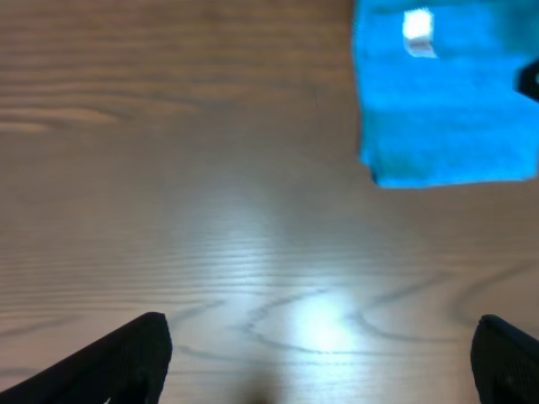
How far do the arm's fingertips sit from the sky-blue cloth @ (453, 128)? approximately 24.7 centimeters
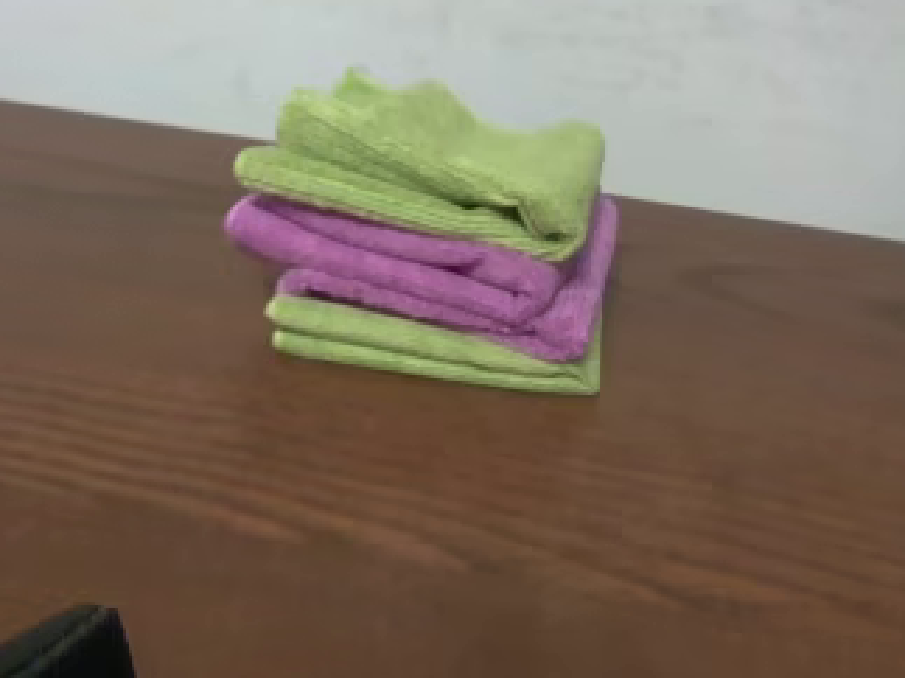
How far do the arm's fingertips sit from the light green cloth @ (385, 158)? approximately 32.0 centimeters
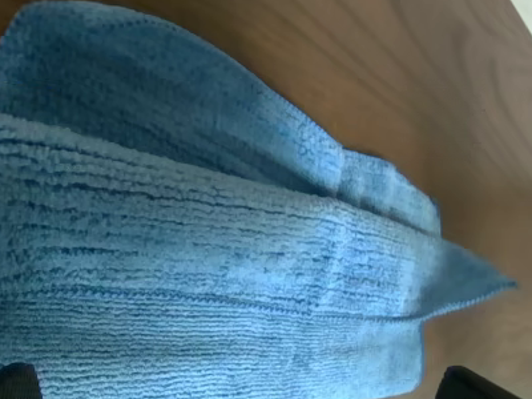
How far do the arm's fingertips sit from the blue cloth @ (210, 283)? approximately 6.3 centimeters
